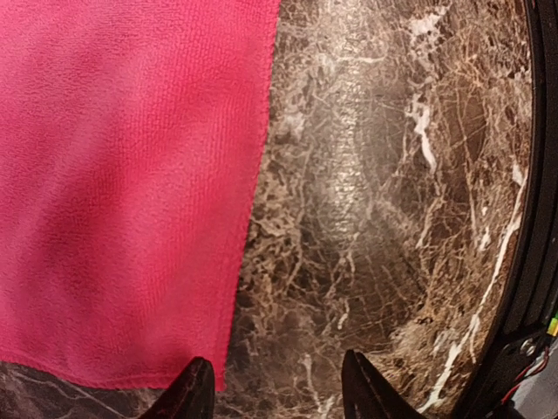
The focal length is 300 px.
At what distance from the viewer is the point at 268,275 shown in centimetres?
11.3

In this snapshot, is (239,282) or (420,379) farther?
(420,379)

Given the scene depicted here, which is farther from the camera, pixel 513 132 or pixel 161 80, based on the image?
pixel 513 132

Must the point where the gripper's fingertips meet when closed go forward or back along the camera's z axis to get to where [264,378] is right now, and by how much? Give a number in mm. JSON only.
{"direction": "forward", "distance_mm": 33}

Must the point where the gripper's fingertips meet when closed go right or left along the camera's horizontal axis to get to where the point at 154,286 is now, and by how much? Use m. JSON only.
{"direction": "left", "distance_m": 0.042}

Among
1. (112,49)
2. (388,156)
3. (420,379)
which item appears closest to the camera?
(112,49)

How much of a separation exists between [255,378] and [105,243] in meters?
0.090

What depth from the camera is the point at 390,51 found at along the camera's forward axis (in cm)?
9.9

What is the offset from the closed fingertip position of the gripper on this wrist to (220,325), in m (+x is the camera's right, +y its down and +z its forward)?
(-0.022, -0.011, 0.014)

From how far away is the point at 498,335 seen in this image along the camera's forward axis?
0.497ft

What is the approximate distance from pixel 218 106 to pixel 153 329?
0.267ft

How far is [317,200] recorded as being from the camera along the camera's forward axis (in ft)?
0.357

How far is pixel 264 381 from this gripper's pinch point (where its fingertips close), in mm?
43

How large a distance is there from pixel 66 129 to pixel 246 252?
0.256ft

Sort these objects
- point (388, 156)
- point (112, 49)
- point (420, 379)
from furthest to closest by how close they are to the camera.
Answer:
point (420, 379), point (388, 156), point (112, 49)

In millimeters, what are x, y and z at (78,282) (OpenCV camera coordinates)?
(-70, 26, 90)

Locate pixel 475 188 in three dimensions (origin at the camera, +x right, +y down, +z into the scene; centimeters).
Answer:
(9.7, -1.0, 11.9)

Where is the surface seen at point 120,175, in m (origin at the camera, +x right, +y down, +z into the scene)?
(-0.048, -0.011, 0.086)

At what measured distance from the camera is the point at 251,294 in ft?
0.373

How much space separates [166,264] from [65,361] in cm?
6.9

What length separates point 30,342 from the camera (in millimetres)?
92

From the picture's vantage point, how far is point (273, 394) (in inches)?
5.07

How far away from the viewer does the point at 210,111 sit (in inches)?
3.47

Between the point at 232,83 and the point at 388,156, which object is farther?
the point at 388,156

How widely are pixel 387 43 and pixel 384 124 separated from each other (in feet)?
0.109

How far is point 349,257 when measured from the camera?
11.6cm

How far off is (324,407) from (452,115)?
0.520 ft
